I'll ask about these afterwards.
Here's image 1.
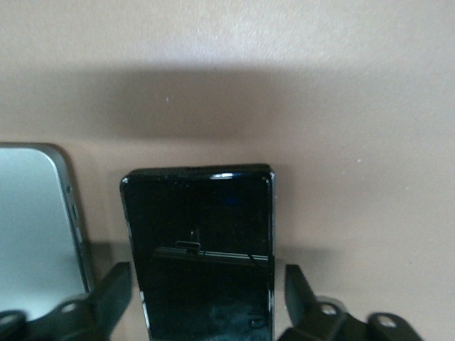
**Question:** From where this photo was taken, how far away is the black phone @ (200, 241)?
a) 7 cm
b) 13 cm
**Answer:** b

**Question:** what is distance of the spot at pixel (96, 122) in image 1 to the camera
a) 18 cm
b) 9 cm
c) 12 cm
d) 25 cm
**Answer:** c

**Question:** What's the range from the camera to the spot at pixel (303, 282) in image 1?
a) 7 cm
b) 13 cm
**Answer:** b

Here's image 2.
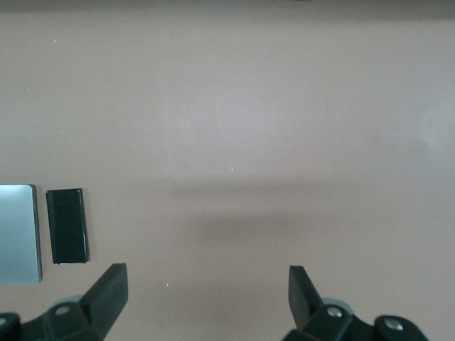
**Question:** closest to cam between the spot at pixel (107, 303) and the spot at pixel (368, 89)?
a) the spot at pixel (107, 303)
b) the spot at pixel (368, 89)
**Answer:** a

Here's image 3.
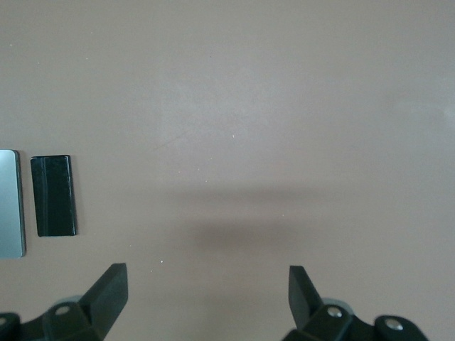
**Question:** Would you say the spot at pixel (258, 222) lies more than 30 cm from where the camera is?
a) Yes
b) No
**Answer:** a

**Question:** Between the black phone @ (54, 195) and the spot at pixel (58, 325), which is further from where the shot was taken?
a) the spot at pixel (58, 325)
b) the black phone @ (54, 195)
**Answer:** b

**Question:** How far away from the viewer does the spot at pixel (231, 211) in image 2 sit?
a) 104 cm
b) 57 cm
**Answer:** b

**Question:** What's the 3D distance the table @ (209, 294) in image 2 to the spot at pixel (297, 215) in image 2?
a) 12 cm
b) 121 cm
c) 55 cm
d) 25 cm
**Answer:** d

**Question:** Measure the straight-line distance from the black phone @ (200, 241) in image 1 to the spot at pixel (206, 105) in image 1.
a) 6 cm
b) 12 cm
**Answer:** a

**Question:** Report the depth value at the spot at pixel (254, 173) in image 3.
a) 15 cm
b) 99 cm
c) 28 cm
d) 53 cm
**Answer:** d

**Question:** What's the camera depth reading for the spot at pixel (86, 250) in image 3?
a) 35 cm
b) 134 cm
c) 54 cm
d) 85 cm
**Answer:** c

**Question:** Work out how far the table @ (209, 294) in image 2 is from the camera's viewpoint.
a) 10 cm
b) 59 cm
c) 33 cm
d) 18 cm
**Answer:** b

